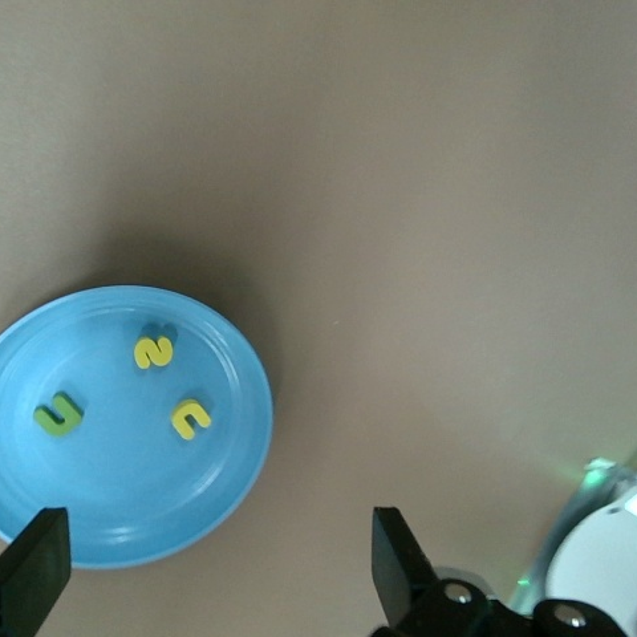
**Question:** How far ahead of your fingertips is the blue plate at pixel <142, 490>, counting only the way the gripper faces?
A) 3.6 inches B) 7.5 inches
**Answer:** B

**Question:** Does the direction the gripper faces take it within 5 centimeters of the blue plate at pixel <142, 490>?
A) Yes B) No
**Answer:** B

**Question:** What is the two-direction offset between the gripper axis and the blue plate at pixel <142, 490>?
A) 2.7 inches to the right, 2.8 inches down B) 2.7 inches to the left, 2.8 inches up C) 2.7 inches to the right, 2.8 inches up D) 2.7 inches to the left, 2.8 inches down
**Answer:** D

